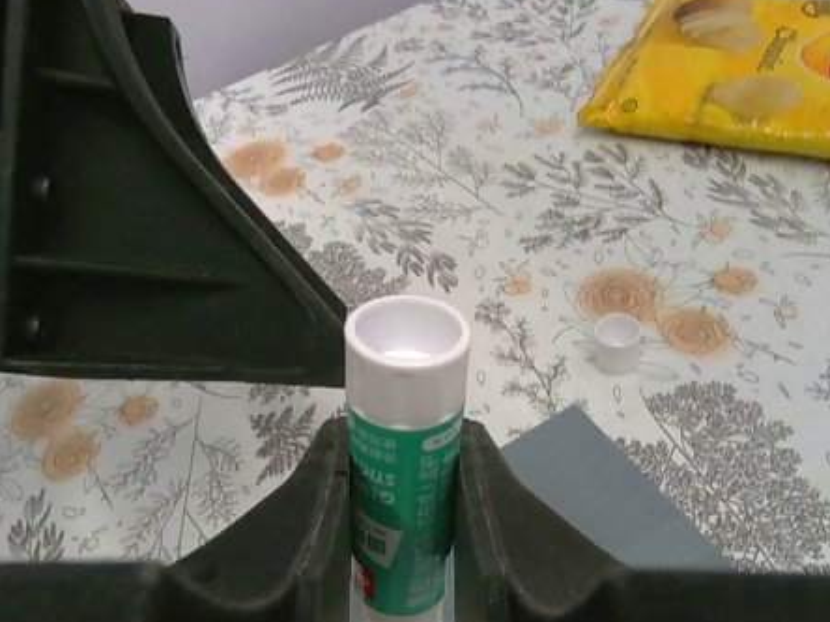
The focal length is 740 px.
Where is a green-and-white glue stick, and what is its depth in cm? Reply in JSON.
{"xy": [404, 340], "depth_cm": 11.3}
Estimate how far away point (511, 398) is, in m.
0.336
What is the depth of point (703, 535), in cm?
27.7
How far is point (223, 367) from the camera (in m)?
0.173
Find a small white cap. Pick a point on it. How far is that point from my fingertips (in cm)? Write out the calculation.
Where the fingertips would meet: pixel (408, 439), depth ≈ 14.9 cm
Small white cap: pixel (615, 331), depth ≈ 32.7 cm
Ahead = object depth - fingertip depth = 32.7 - 14.9 = 17.8 cm
Right of the fingertips ≈ 9.1 cm
Down from the fingertips ≈ -2.5 cm
Straight-line distance = sqrt(ahead^2 + right^2 + down^2) = sqrt(17.8^2 + 9.1^2 + (-2.5)^2) = 20.1 cm
